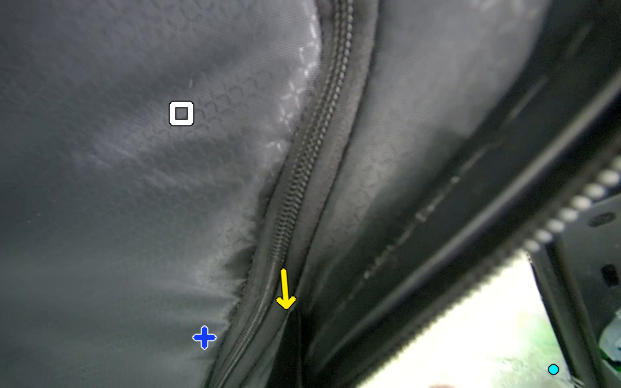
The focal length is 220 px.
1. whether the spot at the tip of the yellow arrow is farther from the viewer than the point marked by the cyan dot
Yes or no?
No
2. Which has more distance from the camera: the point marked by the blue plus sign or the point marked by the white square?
The point marked by the blue plus sign
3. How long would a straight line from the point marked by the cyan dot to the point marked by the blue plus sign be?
About 23.7 cm
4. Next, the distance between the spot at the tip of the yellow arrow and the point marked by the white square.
About 8.7 cm
